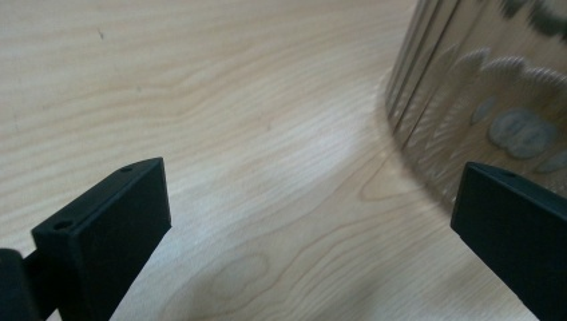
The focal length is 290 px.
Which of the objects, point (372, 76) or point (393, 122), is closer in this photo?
point (393, 122)

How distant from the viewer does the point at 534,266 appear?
0.065m

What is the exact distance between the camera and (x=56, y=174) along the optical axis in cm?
13.5

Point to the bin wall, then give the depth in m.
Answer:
[494,86], 0.100 m

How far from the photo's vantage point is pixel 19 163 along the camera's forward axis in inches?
5.41

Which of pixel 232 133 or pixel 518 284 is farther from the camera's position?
pixel 232 133

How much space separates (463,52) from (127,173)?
0.121m

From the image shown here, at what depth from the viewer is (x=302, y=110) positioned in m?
0.171

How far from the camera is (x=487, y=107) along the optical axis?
10.5 centimetres

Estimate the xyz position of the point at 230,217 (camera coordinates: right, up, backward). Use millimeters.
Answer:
(-24, -25, -130)

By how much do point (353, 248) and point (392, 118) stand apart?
7.8cm

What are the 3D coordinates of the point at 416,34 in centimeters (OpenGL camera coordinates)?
(6.1, 5.9, -13.3)

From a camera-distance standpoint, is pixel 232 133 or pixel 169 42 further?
pixel 169 42

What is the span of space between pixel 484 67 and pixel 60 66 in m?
0.224

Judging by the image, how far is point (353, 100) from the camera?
0.179 m

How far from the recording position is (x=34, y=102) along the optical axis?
6.30 inches

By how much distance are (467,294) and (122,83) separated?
207mm

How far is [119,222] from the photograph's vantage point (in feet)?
0.218
